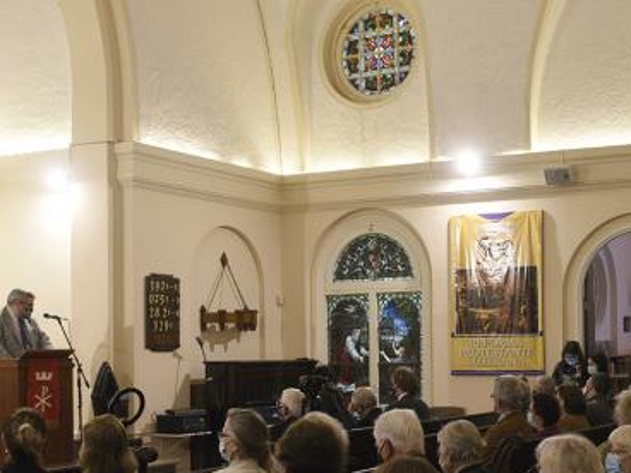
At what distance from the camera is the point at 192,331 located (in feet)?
45.6

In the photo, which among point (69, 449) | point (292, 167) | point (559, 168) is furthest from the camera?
point (292, 167)

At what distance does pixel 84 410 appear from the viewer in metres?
13.1

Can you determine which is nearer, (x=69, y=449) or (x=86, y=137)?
(x=69, y=449)

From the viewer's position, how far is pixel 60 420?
433 inches

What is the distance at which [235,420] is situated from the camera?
5.43 meters

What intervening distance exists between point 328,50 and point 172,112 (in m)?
2.70

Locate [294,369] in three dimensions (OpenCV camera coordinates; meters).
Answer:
(-0.25, 1.65, 13.66)

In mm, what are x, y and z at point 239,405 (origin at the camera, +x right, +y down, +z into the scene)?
(-905, 2050, 13398)

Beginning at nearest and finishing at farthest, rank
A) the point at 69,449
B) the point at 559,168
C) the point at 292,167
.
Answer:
the point at 69,449 < the point at 559,168 < the point at 292,167

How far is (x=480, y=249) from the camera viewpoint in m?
13.9

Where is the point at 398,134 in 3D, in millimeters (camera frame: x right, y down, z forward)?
(1129, -1362, 14796)

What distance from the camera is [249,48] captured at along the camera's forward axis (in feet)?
49.0

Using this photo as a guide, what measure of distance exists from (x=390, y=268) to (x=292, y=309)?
1.55 m

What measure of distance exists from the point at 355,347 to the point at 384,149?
2.70 metres

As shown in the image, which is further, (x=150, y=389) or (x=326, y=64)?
(x=326, y=64)

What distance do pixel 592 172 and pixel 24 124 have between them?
6950 millimetres

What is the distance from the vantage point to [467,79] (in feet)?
45.9

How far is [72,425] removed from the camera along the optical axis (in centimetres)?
1174

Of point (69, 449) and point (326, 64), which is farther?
point (326, 64)

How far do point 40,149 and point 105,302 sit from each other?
2178 millimetres

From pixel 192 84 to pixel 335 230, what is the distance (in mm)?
2714

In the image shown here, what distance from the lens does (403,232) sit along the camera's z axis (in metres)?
14.6
